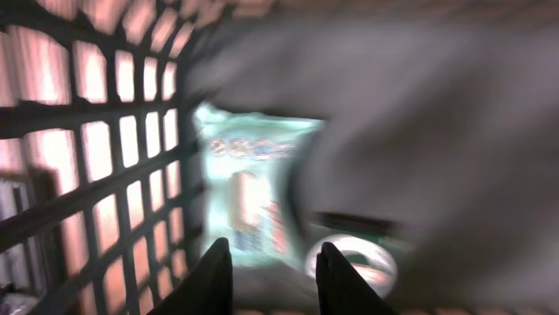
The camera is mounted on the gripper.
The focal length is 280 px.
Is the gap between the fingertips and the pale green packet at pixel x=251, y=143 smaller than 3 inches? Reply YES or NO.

NO

